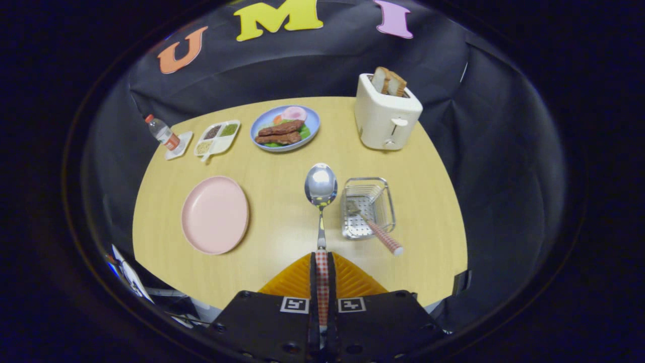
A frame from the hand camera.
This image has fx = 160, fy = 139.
straight-line distance the divided condiment tray at (217,137) to the spoon at (320,187): 0.466 meters
measured distance the pink plate at (215,214) to point (425,126): 1.052 meters
distance camera to the spoon at (320,187): 0.180 meters
the white toaster at (386,114) camera depth: 0.298 meters
the round wooden table at (282,237) z-depth: 0.304 meters
the pink plate at (215,214) depth estimate: 0.316 meters
the divided condiment tray at (217,137) depth value: 0.422 meters
